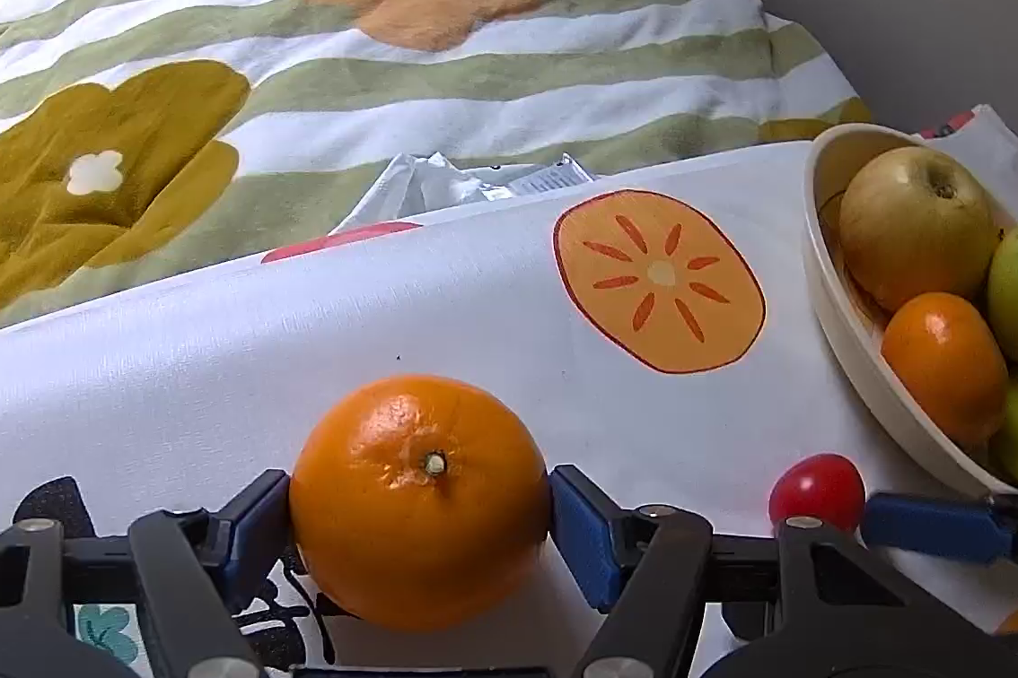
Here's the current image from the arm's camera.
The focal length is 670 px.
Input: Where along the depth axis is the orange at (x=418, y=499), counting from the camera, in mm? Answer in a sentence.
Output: Looking through the camera, the orange at (x=418, y=499) is about 126 mm away.
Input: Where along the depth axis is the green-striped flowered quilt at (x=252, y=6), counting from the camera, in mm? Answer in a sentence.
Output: Looking through the camera, the green-striped flowered quilt at (x=252, y=6) is about 616 mm away.
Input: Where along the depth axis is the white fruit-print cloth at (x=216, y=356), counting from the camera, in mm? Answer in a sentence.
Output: Looking through the camera, the white fruit-print cloth at (x=216, y=356) is about 200 mm away.
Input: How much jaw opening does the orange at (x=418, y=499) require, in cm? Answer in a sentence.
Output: In reality, the orange at (x=418, y=499) is 5 cm wide.
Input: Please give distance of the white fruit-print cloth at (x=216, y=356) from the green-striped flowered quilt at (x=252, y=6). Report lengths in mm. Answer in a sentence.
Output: The estimated distance from the green-striped flowered quilt at (x=252, y=6) to the white fruit-print cloth at (x=216, y=356) is 549 mm.
